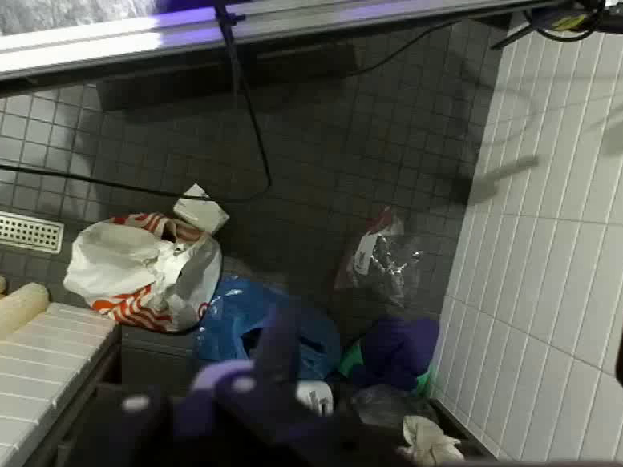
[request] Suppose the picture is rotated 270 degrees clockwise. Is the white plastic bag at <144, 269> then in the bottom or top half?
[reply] bottom
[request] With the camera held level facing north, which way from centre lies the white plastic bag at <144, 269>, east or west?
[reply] west
